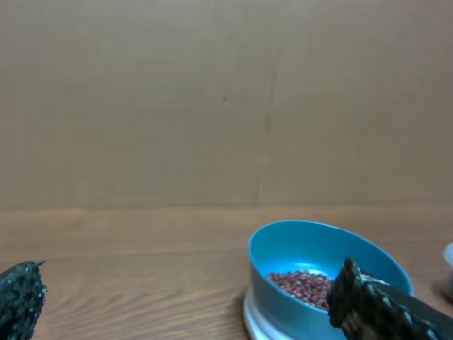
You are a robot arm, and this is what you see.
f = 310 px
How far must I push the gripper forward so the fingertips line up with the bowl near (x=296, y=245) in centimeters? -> 26 cm
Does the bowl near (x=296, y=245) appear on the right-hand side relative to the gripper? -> yep
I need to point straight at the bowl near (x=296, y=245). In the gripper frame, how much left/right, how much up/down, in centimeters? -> right by 14 cm / down by 20 cm
